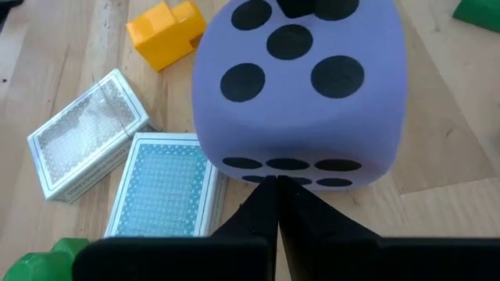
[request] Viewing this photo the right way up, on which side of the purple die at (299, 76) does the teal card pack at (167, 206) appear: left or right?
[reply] left
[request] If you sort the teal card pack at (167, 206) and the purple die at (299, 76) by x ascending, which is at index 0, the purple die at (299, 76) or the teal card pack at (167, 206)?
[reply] the teal card pack
